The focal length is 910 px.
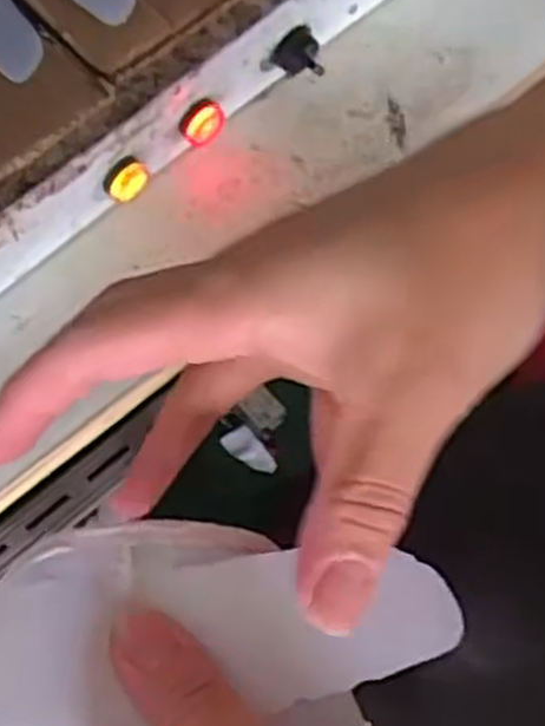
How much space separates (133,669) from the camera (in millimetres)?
225

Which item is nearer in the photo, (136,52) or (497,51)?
(136,52)

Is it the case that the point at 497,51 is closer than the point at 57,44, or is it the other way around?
the point at 57,44

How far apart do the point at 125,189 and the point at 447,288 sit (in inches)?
15.89

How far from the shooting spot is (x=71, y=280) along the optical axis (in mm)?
586

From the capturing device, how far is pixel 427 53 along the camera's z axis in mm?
692

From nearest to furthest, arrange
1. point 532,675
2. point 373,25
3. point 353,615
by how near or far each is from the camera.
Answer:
point 353,615, point 532,675, point 373,25

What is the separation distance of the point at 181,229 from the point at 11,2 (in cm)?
17.4

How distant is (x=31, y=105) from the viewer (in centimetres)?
53.5

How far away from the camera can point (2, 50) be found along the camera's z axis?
1.788 ft

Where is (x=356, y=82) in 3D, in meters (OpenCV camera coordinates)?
(0.057, -0.196, 0.672)

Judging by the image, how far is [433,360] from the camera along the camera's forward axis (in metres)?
0.199

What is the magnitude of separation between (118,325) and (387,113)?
0.489m

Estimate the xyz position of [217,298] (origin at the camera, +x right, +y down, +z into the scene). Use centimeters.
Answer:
(-1.3, -1.5, 21.2)

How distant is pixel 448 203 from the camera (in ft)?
0.654

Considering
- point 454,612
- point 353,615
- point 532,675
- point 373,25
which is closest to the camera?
point 353,615

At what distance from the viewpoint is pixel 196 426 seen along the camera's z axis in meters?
0.276

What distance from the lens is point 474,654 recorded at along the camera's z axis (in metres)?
0.305

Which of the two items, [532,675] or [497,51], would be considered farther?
[497,51]

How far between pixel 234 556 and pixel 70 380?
6.4 centimetres

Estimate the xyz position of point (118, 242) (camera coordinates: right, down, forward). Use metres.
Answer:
(-0.103, -0.079, 0.605)

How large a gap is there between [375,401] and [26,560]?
0.097m

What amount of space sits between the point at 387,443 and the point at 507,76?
561 millimetres
